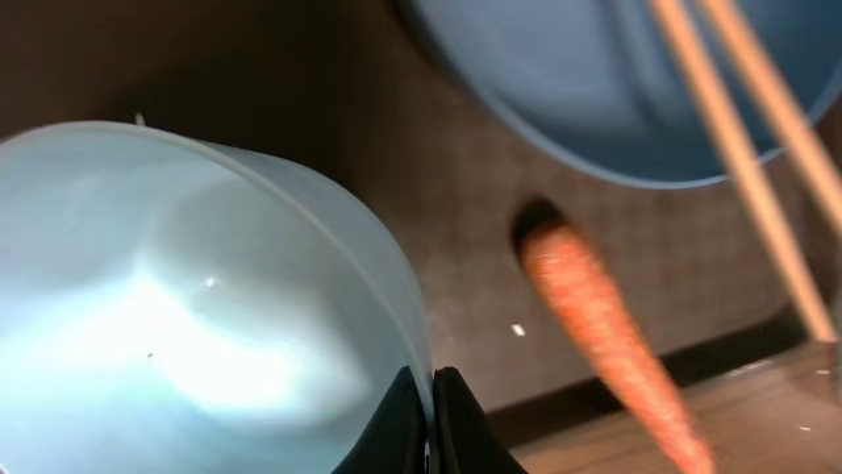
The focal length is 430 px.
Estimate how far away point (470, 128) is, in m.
0.169
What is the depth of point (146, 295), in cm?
12.7
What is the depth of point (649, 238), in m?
0.201
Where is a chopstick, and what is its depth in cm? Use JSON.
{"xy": [726, 129], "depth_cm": 14.2}
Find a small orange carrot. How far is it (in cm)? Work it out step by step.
Pixel: (576, 289)
Edge pixels: (595, 369), (642, 338)
Apparent size = √((642 - 595)² + (369 - 338)²) = 56 px
Physical size ≈ 2.2 cm
Distance = focal length · physical size / apparent size = 430 · 2.2 / 56 = 16.9 cm
